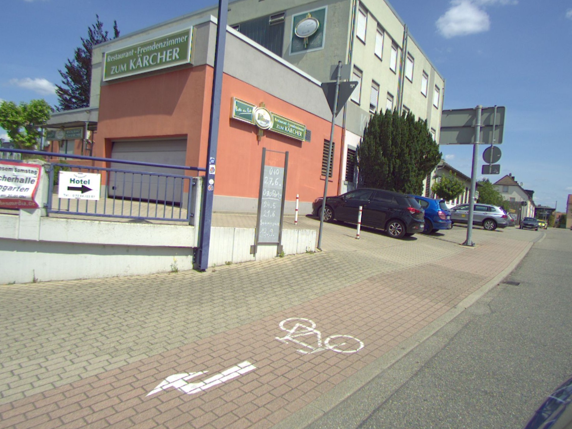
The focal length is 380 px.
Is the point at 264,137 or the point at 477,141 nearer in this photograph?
the point at 264,137

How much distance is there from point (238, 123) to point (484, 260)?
25.5ft

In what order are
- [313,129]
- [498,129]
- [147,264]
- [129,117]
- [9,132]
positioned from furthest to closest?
[9,132], [313,129], [498,129], [129,117], [147,264]

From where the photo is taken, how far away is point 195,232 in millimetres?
6406

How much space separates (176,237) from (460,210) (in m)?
25.1

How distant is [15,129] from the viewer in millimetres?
23238

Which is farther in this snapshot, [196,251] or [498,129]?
[498,129]

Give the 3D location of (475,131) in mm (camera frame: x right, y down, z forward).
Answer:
(6697, -2845, 14276)

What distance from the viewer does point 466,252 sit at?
11.8m

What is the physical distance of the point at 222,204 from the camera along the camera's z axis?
1143 cm

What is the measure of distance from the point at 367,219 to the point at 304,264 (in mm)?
6817

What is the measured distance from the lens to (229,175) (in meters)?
11.7

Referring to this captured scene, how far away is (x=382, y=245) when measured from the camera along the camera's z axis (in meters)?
10.8

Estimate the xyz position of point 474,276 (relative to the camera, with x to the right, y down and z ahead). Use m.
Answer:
(3.86, 1.22, 8.33)

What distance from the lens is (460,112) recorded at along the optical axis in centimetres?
1453

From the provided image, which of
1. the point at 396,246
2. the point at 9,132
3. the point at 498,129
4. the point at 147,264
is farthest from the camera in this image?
the point at 9,132

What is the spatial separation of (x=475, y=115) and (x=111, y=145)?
1320 centimetres

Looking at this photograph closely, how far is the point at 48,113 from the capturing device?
88.6 feet

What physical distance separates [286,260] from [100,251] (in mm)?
3252

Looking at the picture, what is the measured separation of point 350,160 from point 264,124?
23.9 feet

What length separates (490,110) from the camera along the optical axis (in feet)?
46.2

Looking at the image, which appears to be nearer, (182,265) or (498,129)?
(182,265)

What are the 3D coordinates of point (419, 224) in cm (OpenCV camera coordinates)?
(425, 29, 1282)
